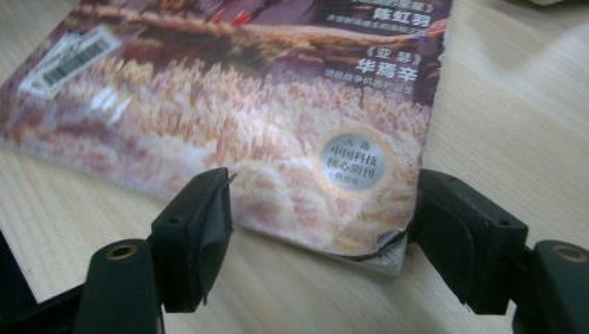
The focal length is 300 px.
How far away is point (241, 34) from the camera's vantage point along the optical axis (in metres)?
0.14

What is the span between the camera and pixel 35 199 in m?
0.12

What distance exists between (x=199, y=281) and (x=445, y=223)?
0.197 feet

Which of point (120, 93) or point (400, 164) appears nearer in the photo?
point (400, 164)

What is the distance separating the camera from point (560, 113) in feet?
0.41

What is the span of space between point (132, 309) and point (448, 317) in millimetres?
88

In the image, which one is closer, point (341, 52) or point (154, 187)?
point (154, 187)

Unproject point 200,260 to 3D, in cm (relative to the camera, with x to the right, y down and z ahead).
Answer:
(-2.1, 2.1, 6.7)

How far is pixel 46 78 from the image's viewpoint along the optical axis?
0.14 meters

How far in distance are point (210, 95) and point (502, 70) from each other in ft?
0.43

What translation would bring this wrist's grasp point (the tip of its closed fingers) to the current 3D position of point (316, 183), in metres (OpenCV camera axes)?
(-0.001, -0.001, -0.003)

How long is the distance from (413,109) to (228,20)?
9.9 centimetres

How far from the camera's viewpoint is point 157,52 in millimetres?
143

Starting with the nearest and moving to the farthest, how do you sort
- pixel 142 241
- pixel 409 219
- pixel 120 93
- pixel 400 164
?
pixel 142 241 < pixel 409 219 < pixel 400 164 < pixel 120 93

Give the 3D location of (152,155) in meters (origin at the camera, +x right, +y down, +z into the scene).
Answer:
(-0.057, -0.005, 0.121)

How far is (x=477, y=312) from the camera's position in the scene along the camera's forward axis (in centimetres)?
6.5

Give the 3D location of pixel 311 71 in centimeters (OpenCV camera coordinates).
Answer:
(0.8, -4.1, 13.1)

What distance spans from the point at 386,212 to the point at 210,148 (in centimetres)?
7.0

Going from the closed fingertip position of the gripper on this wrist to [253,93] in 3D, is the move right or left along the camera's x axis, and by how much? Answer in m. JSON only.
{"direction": "left", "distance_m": 0.026}

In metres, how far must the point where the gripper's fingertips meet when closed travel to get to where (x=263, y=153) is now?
0.02

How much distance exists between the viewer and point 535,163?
117 mm

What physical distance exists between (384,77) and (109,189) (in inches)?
4.76

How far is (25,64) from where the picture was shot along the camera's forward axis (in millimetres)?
148

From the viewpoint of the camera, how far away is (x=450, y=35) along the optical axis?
0.15 metres

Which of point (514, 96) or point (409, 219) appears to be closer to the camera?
point (409, 219)

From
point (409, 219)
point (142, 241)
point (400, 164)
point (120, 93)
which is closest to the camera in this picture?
point (142, 241)

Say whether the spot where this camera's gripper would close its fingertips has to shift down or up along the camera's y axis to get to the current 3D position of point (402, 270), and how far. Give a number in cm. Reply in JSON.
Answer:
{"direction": "down", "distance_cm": 2.8}
